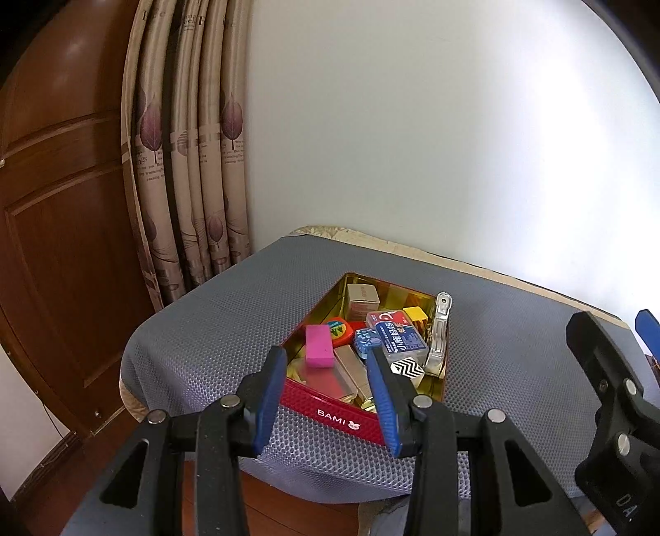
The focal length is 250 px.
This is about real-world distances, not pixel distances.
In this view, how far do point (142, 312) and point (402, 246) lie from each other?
89.7cm

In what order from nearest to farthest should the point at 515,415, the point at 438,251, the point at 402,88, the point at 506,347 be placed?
the point at 515,415 < the point at 506,347 < the point at 402,88 < the point at 438,251

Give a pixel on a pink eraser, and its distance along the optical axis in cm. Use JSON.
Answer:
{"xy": [319, 345], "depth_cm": 28.4}

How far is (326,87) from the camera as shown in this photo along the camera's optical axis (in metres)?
0.569

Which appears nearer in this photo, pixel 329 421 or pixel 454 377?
pixel 329 421

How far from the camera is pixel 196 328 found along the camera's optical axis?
35.1 centimetres

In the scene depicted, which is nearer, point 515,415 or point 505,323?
point 515,415

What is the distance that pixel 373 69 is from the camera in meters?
0.494

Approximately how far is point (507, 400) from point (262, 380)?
1.085 ft

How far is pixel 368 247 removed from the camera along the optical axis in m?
0.664

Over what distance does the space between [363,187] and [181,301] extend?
554mm

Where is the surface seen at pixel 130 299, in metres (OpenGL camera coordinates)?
(-0.666, -0.049, -0.676)

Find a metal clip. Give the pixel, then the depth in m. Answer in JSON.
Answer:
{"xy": [438, 338], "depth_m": 0.302}

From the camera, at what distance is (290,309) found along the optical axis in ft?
1.344

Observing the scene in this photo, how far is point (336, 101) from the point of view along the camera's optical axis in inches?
22.97

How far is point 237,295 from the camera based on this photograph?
43.6cm

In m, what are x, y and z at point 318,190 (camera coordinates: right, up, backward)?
(-0.022, 0.289, -0.743)

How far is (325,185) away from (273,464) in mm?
709

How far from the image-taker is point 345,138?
0.632 metres

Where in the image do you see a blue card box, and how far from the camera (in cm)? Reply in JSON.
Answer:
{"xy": [399, 338], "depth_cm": 31.0}

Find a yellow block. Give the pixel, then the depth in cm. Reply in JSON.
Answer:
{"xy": [415, 314], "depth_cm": 36.4}

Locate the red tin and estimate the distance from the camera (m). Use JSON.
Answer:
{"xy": [330, 408], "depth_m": 0.220}

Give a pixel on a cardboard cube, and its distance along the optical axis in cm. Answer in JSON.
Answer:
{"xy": [362, 298], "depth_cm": 36.7}
